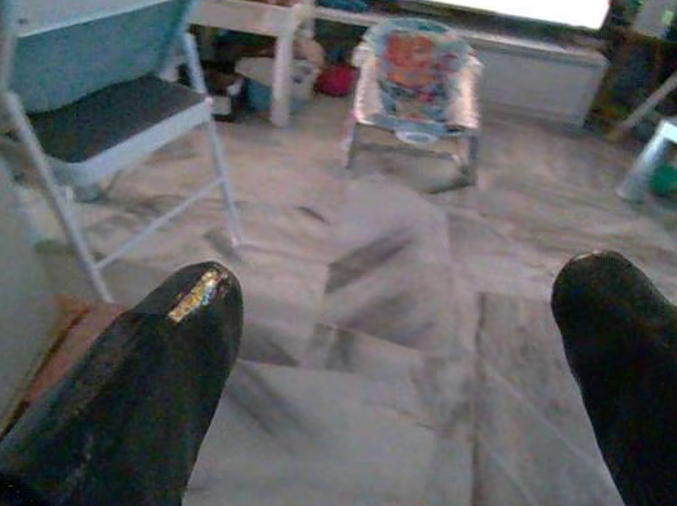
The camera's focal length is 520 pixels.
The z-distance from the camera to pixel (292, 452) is 90.9 cm.
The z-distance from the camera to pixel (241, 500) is 84.0 cm.
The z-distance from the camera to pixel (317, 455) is 90.9 cm.
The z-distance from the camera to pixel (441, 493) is 87.8 cm.
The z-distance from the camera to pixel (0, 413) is 65.6 cm.
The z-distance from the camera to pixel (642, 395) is 7.3 cm.
